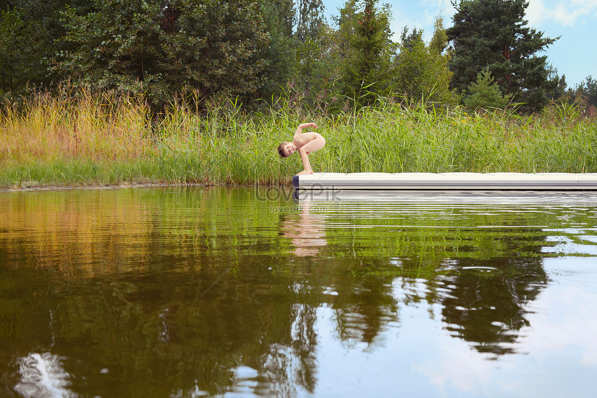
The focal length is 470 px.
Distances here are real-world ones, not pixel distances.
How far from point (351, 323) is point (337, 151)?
240 inches

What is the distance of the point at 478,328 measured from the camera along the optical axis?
1.25 meters

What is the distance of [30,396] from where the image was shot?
957 millimetres

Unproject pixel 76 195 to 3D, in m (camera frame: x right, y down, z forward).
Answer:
(-2.61, -0.04, 5.59)

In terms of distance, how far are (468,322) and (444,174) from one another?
4.95 m

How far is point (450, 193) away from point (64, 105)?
26.0ft

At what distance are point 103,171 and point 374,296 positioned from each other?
278 inches

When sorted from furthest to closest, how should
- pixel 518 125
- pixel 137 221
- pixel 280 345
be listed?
pixel 518 125 → pixel 137 221 → pixel 280 345

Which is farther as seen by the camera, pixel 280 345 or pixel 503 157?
pixel 503 157

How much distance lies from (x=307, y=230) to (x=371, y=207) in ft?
4.58

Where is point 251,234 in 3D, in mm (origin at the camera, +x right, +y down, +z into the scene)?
(-270, 204, 2760)

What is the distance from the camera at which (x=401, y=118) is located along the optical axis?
24.8 feet

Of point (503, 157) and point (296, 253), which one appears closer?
point (296, 253)

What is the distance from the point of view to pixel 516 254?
2109 millimetres

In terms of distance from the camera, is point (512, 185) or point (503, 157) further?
point (503, 157)

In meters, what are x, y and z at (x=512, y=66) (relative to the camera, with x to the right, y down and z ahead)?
(13.86, -8.57, 30.81)

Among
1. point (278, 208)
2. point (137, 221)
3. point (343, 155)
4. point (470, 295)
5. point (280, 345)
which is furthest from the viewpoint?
point (343, 155)

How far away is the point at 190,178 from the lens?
809 cm

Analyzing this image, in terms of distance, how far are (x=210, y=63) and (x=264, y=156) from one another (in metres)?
10.6

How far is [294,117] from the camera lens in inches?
323

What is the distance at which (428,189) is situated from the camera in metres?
5.68

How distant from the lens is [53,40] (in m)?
18.5

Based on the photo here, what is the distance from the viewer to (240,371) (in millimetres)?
1032
